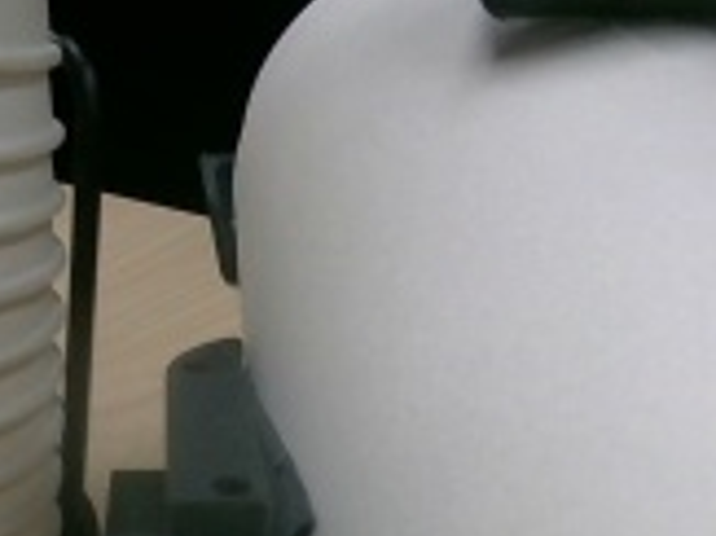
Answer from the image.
Checking: how far is the surface at 349,164 from my camera right now? No need to be exact. Answer in a sentence. I'd estimate 0.10 m.
Checking: how far is the surface at 529,204 from my camera right now? No need to be exact. Answer in a sentence. I'd estimate 0.08 m.
Checking: how far is the surface at 691,318 from my camera right now? No need to be exact. Answer in a sentence. I'd estimate 0.07 m.
Checking: how far is the surface at 142,235 from my camera right now? No need to be exact. Answer in a sentence. I'd estimate 0.52 m.
